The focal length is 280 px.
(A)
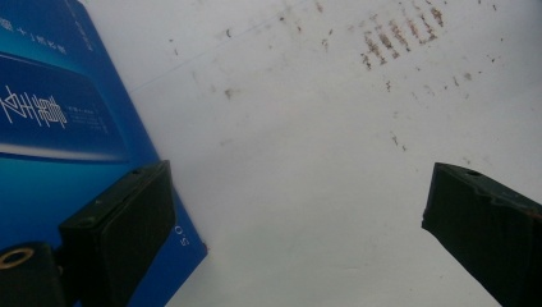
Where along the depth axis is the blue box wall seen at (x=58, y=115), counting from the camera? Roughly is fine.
Approximately 152 mm.
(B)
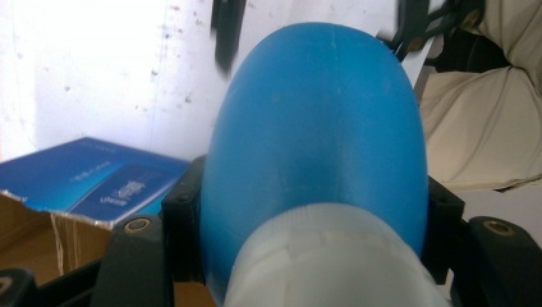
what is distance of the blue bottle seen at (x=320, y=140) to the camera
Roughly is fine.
Its depth is about 68 mm.
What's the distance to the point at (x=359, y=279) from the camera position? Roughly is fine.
It's 45 mm away.
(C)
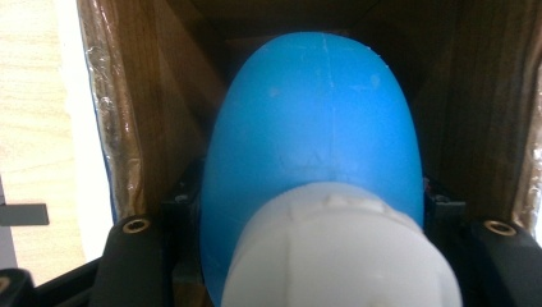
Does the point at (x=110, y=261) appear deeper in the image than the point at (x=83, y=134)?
no
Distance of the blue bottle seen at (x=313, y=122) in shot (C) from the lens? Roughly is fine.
Approximately 73 mm.
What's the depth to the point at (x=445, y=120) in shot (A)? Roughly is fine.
About 226 mm from the camera.
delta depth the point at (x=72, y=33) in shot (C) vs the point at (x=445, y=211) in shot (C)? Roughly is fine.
It's 148 mm deeper.
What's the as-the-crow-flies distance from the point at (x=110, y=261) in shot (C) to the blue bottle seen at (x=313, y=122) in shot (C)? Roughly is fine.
The distance is about 58 mm.
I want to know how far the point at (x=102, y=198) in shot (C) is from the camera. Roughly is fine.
Roughly 247 mm from the viewpoint.
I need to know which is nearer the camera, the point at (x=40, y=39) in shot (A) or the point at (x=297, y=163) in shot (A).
It looks like the point at (x=40, y=39) in shot (A) is nearer.
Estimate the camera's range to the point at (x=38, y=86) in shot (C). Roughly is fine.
237 mm.
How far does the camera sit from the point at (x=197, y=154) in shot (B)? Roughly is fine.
The camera is 359 mm from the point at (x=197, y=154) in shot (B).
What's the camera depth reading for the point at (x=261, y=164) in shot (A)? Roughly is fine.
It's about 238 mm away.
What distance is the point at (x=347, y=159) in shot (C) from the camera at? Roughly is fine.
Estimated at 72 mm.
